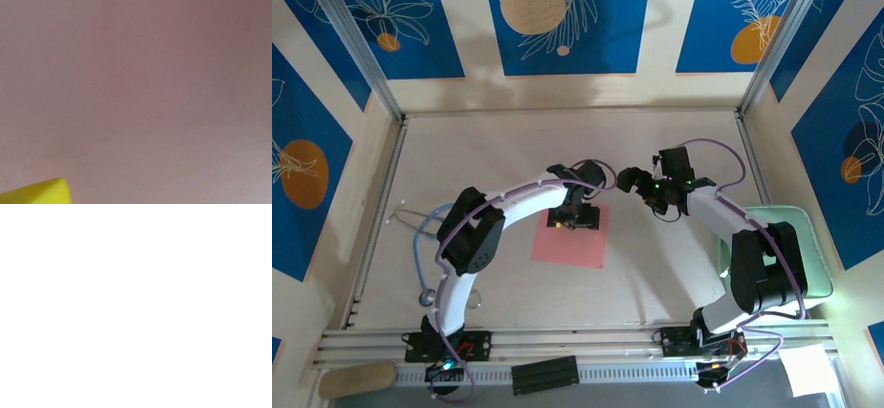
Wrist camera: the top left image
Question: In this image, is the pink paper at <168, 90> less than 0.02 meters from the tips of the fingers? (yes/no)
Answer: no

